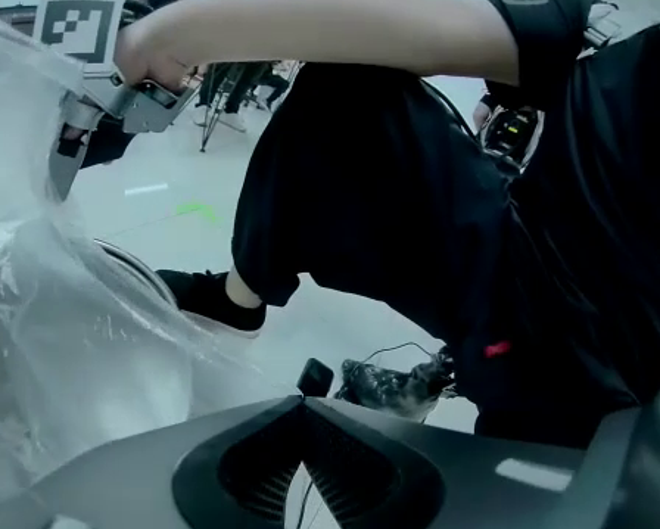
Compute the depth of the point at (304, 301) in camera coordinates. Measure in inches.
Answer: Looks like 26.5 inches.
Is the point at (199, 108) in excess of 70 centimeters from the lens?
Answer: Yes.
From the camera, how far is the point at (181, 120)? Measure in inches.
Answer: Somewhere near 45.9 inches.
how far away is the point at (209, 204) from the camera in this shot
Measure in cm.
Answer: About 74.6 centimeters.
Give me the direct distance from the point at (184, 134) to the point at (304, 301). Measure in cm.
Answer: Approximately 120.4 centimeters.
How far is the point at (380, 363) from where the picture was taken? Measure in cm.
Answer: 66.6 centimeters.
